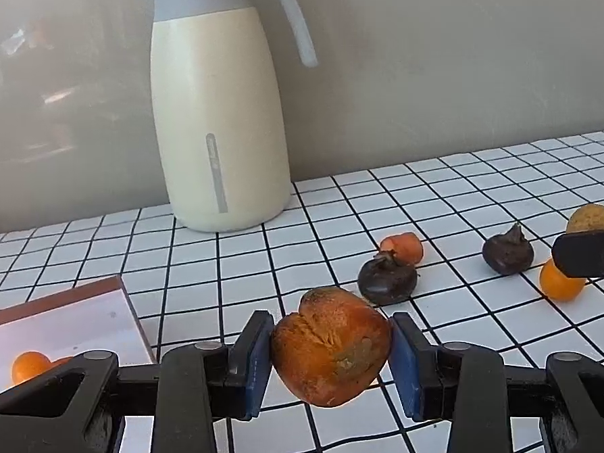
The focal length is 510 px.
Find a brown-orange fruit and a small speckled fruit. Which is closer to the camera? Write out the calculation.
Brown-orange fruit: at (330, 347), depth ≈ 13.3 cm
Small speckled fruit: at (593, 216), depth ≈ 19.6 cm
Comparison: 13.3 < 19.6
Closer: brown-orange fruit
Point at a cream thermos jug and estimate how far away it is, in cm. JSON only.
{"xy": [217, 112], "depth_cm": 46.0}
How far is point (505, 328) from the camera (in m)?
0.329
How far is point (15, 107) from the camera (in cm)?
53.8
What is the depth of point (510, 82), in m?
0.661
